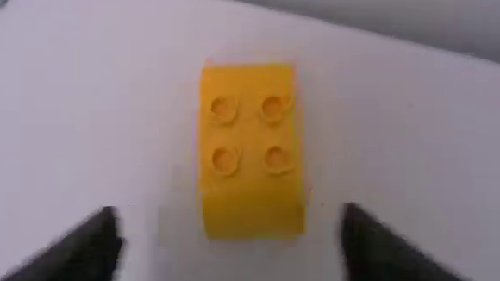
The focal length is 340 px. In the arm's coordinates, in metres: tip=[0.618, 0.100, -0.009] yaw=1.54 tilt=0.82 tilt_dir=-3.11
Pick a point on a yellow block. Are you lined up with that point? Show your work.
Yellow block: at (253, 190)
Where the gripper would land if it went straight down: (232, 223)
Gap right in the image ≈ 0.007 m
Gap up in the image ≈ 0.009 m
Image right, in the arm's axes = (cos(yaw), sin(yaw)) = (cos(1.54), sin(1.54)) = (0.031, 1.000)
Image up, in the arm's axes = (-sin(yaw), cos(yaw)) = (-1.000, 0.031)
Move = gap right * image right + gap up * image up = 0.007 * (0.031, 1.000) + 0.009 * (-1.000, 0.031) = (-0.009, 0.007) m
New position = tip + move = (0.618, 0.100) + (-0.009, 0.007) = (0.609, 0.107) m
Distance to move = sqrt((-0.009)^2 + 0.007^2) = 0.011 m
Lined up (within 0.02 m)? 0.011 < 0.02, so yes
